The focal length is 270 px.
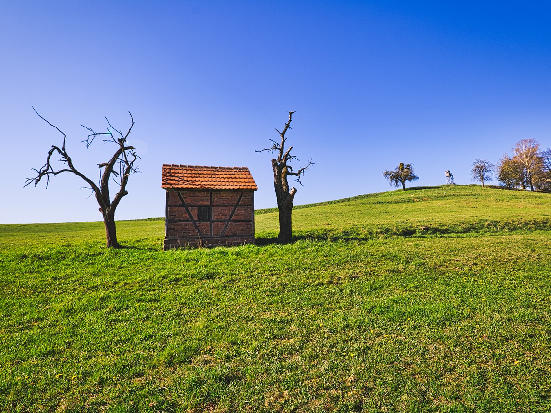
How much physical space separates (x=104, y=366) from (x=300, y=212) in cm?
3199

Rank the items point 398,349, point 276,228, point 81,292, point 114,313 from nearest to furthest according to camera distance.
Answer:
point 398,349 < point 114,313 < point 81,292 < point 276,228

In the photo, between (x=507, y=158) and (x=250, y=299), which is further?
(x=507, y=158)

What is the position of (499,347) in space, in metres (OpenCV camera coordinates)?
(4.35, 2.75, 5.47)

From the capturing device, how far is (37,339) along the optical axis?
563 centimetres

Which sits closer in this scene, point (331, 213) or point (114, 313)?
point (114, 313)

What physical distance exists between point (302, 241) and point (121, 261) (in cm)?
862

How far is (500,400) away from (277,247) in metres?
9.89

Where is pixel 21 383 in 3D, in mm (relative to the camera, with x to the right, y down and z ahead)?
(-4165, 2895, 4307)

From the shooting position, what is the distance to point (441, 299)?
25.5 ft

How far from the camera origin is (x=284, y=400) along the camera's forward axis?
4045mm

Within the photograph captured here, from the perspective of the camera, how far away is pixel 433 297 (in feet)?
25.9

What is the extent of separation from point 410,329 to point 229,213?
37.8 ft

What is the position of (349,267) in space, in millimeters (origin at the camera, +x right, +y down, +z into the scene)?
(2829, 2335, 10540)

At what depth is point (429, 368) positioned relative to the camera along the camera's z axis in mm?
4835

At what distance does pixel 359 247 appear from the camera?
1353 centimetres

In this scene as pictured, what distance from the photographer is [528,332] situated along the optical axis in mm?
5986

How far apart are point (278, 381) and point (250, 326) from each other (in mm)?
1881

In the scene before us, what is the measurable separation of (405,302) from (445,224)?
1450 centimetres

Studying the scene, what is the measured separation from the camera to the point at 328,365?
15.9ft

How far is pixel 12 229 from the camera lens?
31.9 m

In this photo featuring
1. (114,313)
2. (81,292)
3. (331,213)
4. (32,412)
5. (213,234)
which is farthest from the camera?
(331,213)

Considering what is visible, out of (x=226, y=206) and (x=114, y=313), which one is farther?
(x=226, y=206)
